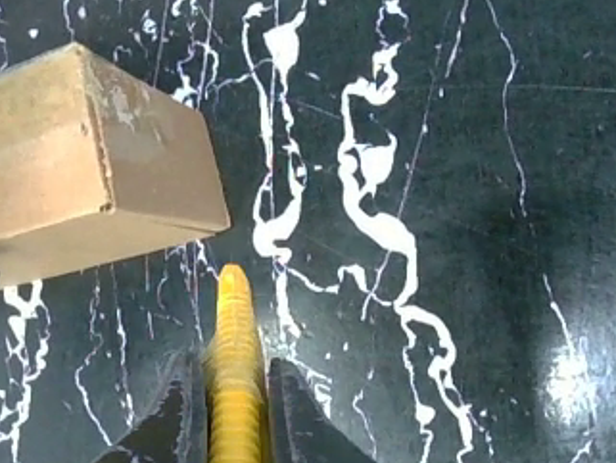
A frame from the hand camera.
1. For this image, determine the depth of pixel (354,379). Give it in mm.
295
2. Depth estimate for pixel (200,266), please. Give it in mm.
315
3. camera to pixel (549,8) distance pls
Give it in mm.
283
4. pixel (513,127) further than 500 mm from cam
No.
5. What distance separates pixel (279,22) from the camera? Give it in mm.
311
6. how far away is pixel (363,383) from the camera in this shot
Give it in mm.
294
